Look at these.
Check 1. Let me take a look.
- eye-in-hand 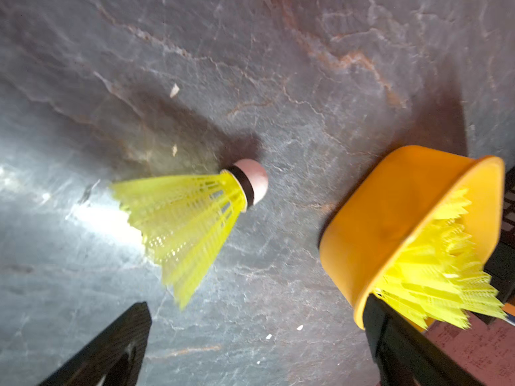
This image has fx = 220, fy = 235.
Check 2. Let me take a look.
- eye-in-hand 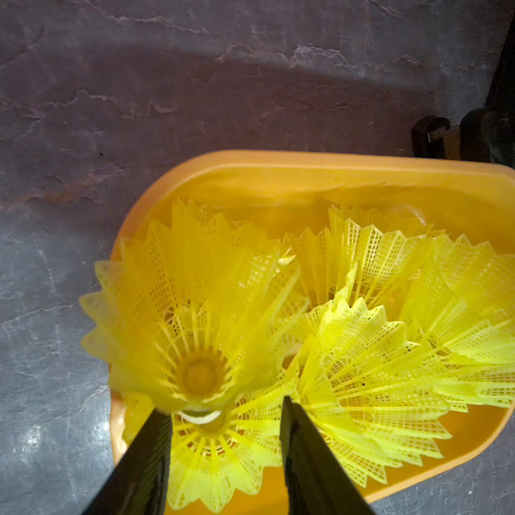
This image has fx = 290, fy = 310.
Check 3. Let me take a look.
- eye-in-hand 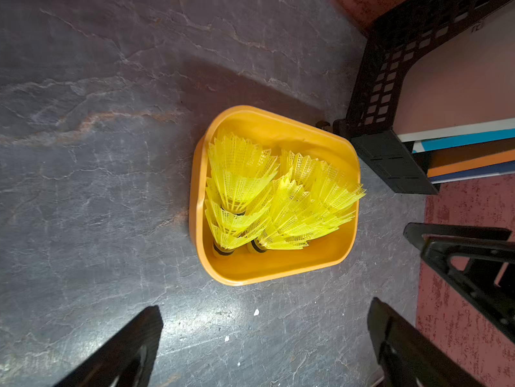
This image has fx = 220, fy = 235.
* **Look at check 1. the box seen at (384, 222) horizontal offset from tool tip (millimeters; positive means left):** -96
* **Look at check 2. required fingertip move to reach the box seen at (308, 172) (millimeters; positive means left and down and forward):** (-34, -63, 59)
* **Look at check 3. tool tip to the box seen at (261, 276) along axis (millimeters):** 102
